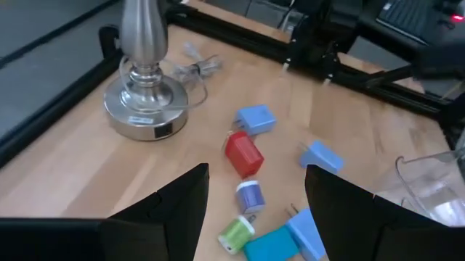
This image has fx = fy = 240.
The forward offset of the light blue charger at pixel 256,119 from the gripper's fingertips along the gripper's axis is 11.5 in.
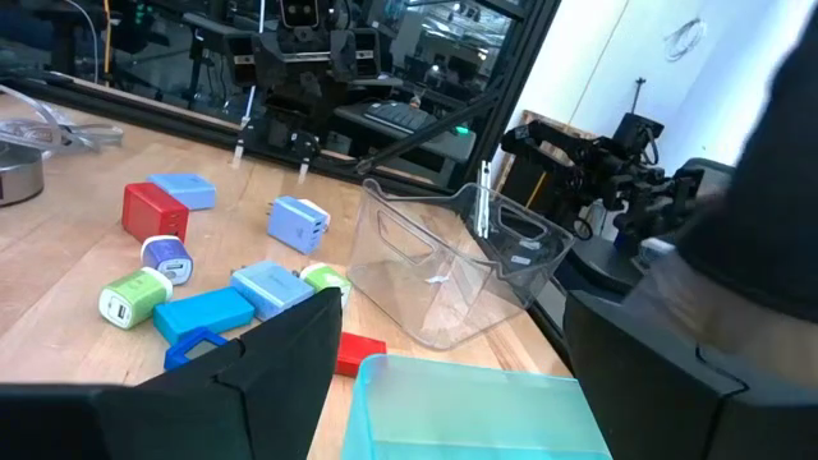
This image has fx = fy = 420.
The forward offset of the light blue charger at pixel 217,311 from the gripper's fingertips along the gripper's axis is 7.0 in.
